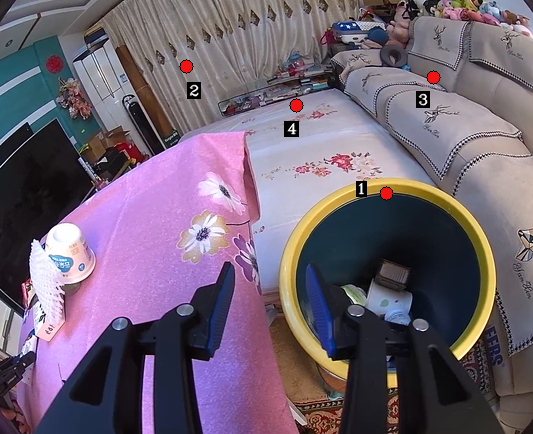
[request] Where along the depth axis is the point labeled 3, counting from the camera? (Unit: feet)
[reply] 3 feet
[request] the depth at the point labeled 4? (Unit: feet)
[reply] 6 feet
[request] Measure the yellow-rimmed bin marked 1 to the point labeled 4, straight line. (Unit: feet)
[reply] 6 feet
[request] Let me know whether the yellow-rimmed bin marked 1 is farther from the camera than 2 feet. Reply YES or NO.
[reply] NO
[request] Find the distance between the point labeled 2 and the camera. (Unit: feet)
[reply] 7 feet
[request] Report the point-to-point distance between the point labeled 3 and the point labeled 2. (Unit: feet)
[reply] 8 feet
